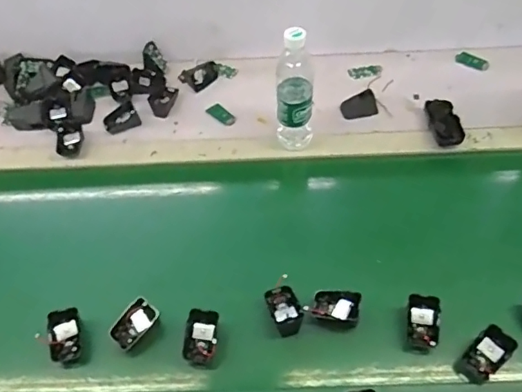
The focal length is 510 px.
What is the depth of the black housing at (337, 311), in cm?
72.6
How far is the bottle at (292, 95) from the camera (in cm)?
85.0
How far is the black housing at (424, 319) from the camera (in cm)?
70.8
